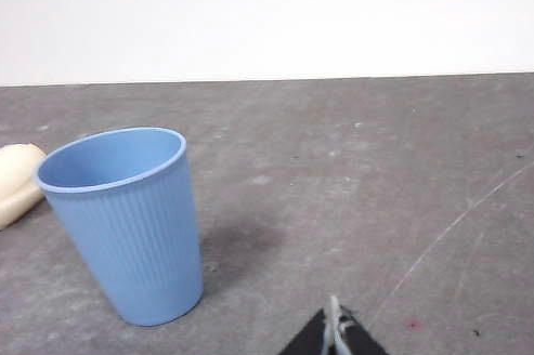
Measured along its longest side, the blue cup is about 118 millimeters.
The blue cup has a depth from the camera of 233 millimeters.
